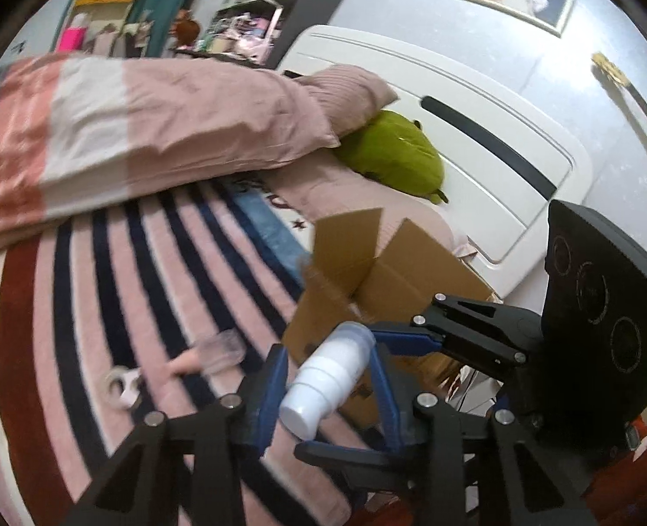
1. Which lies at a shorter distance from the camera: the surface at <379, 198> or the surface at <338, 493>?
The surface at <338, 493>
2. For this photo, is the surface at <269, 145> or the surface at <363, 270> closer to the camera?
The surface at <363, 270>
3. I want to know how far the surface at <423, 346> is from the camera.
13.2 centimetres
